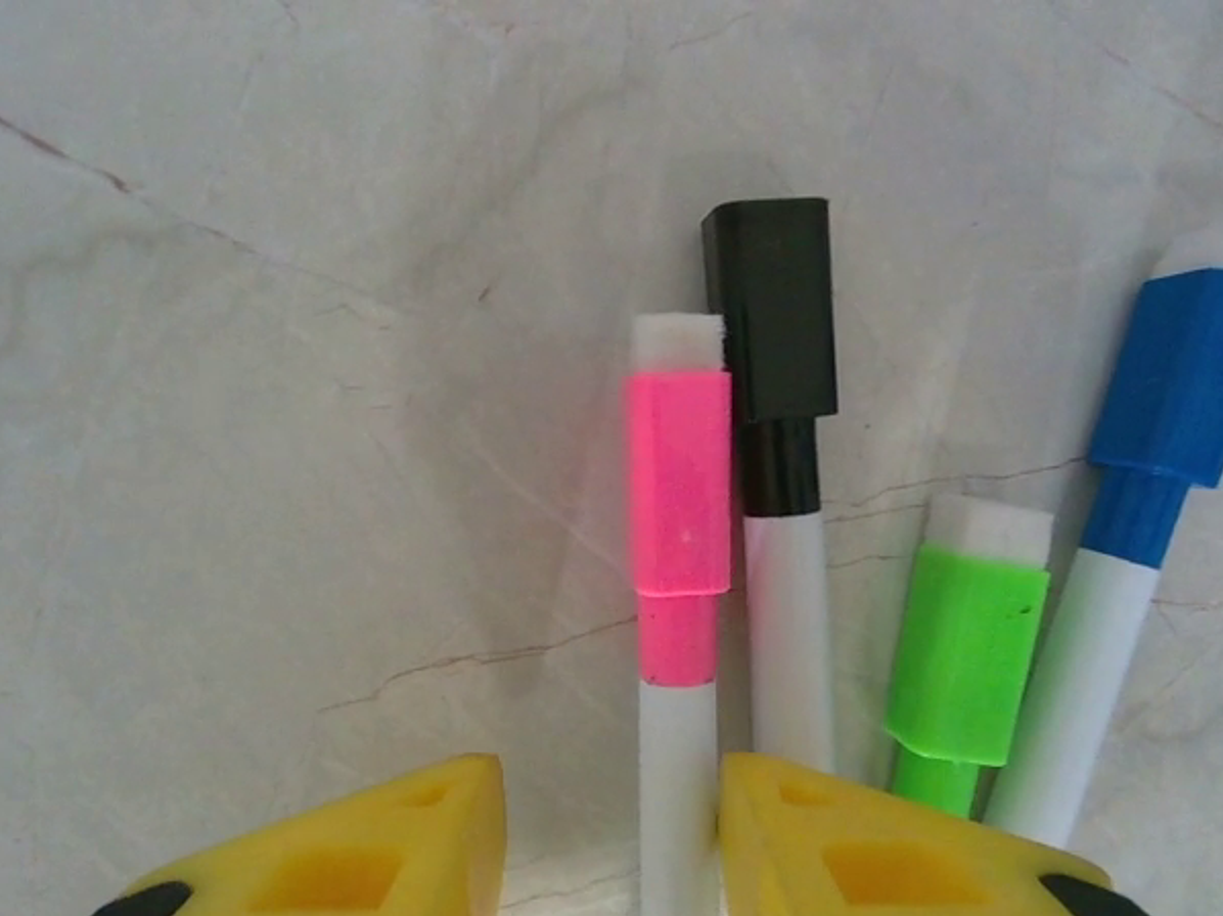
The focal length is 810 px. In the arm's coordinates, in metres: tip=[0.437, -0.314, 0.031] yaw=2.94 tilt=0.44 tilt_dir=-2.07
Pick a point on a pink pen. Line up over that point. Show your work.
Pink pen: pixel (680, 393)
Spot straight below the gripper: (604, 774)
Gap right in the image ≈ 0.007 m
Gap up in the image ≈ 0.046 m
Image right, in the arm's axes = (cos(yaw), sin(yaw)) = (cos(2.94), sin(2.94)) = (-0.980, 0.200)
Image up, in the arm's axes = (-sin(yaw), cos(yaw)) = (-0.200, -0.980)
Move = gap right × image right + gap up × image up = 0.007 × (-0.980, 0.200) + 0.046 × (-0.200, -0.980) = (-0.016, -0.044) m
New position = tip + move = (0.437, -0.314) + (-0.016, -0.044) = (0.421, -0.358) m
Length of the move = √((-0.016)² + (-0.044)²) = 0.047 m
Lined up before moving (within 0.02 m)? 0.047 ≥ 0.02, so no
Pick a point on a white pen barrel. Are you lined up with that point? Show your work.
White pen barrel: pixel (792, 673)
Spot straight below the gripper: (604, 774)
Gap right in the image ≈ 0.021 m
Gap up in the image ≈ 0.014 m
Image right, in the arm's axes = (cos(yaw), sin(yaw)) = (cos(2.94), sin(2.94)) = (-0.980, 0.200)
Image up, in the arm's axes = (-sin(yaw), cos(yaw)) = (-0.200, -0.980)
Move = gap right × image right + gap up × image up = 0.021 × (-0.980, 0.200) + 0.014 × (-0.200, -0.980) = (-0.023, -0.010) m
New position = tip + move = (0.437, -0.314) + (-0.023, -0.010) = (0.414, -0.324) m
Length of the move = √((-0.023)² + (-0.010)²) = 0.025 m
Lined up (within 0.02 m)? 0.025 ≥ 0.02, so no
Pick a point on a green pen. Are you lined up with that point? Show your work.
Green pen: pixel (978, 583)
Spot straight below the gripper: (604, 774)
Gap right in the image ≈ 0.042 m
Gap up in the image ≈ 0.025 m
Image right, in the arm's axes = (cos(yaw), sin(yaw)) = (cos(2.94), sin(2.94)) = (-0.980, 0.200)
Image up, in the arm's axes = (-sin(yaw), cos(yaw)) = (-0.200, -0.980)
Move = gap right × image right + gap up × image up = 0.042 × (-0.980, 0.200) + 0.025 × (-0.200, -0.980) = (-0.046, -0.016) m
New position = tip + move = (0.437, -0.314) + (-0.046, -0.016) = (0.391, -0.330) m
Length of the move = √((-0.046)² + (-0.016)²) = 0.049 m
Lined up (within 0.02 m)? 0.049 ≥ 0.02, so no
